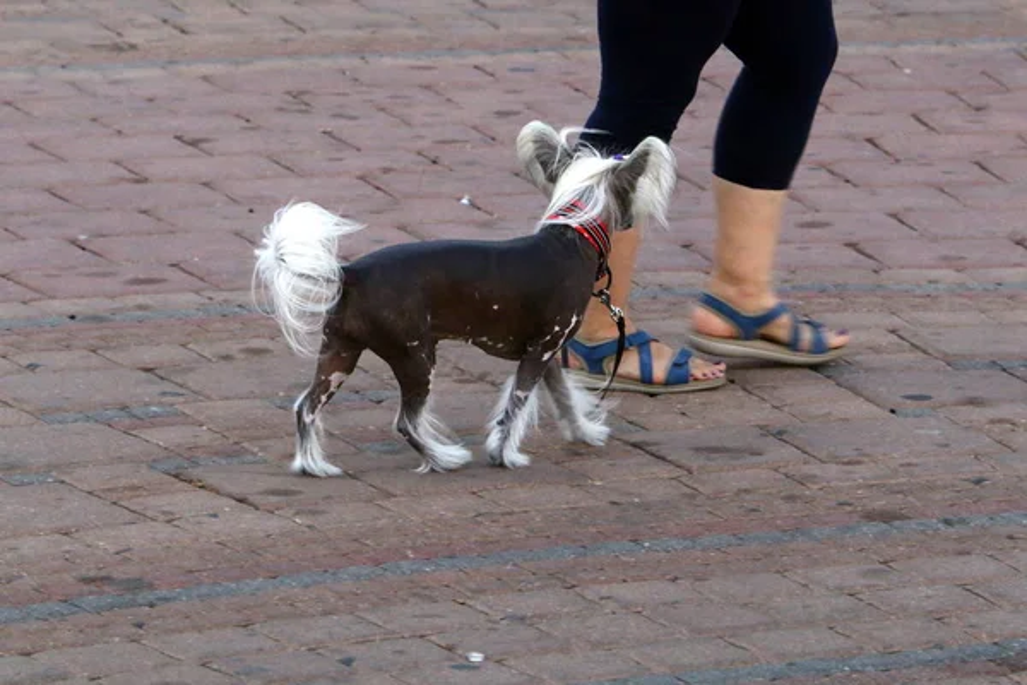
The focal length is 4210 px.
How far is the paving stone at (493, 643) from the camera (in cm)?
762.9
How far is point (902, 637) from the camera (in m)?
7.785
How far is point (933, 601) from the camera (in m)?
8.109
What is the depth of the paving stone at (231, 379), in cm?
1050.8
